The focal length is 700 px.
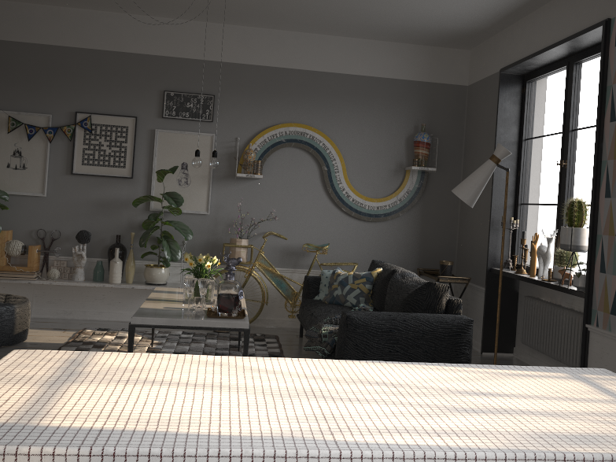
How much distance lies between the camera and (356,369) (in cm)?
208

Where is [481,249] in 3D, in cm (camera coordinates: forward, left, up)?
(659, -166, -18)

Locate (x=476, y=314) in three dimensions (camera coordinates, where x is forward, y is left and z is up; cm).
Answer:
(663, -161, -80)

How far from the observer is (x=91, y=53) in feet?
22.3

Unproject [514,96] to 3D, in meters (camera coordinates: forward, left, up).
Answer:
(6.28, -1.89, 1.24)

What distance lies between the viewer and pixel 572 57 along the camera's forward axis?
540 cm

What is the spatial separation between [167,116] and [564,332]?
13.6ft

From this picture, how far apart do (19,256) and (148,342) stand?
1.82m

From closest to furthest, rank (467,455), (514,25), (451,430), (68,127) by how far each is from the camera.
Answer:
(467,455), (451,430), (514,25), (68,127)

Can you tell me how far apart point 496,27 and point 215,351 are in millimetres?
3804

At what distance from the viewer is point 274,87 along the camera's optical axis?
7.00m

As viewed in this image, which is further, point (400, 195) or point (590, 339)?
point (400, 195)

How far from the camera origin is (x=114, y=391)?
5.59 feet

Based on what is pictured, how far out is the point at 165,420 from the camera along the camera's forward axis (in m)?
1.51

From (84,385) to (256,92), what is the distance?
5533 mm

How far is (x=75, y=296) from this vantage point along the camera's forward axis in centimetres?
688

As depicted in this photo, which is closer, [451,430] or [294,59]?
[451,430]

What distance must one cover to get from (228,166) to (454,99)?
2.46 m

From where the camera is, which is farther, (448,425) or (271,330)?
(271,330)

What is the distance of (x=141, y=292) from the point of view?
22.8 ft

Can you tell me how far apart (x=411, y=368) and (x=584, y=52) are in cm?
398

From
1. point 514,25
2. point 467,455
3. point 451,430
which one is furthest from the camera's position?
point 514,25

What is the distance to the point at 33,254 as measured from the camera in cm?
656
